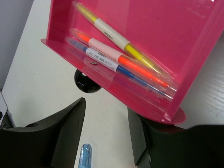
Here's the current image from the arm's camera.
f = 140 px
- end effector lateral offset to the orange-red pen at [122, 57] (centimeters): right 1.5
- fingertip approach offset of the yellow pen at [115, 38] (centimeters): 3.2
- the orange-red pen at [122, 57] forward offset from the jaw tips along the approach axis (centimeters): 1.3
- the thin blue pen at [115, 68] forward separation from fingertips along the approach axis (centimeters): 0.8
